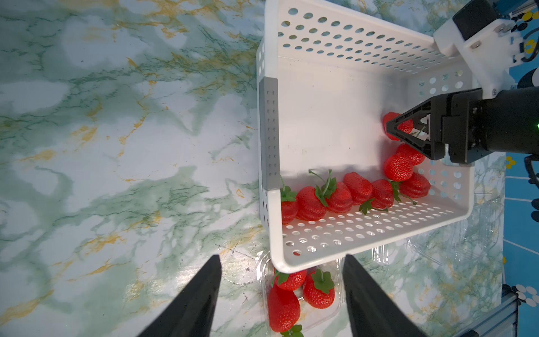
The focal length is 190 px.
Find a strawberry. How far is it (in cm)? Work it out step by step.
Position in the image: (319, 291)
Edge pixels: (303, 288), (333, 288)
Span in the image = 333 - 303 = 30 px
Real span: about 3.8 cm
Distance = focal length * real span / span in the image = 190 * 3.8 / 30 = 24.1 cm
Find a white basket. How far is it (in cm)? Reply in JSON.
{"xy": [321, 130], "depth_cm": 25.7}
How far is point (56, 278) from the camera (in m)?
0.161
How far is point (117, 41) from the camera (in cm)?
17.0
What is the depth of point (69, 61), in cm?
15.8
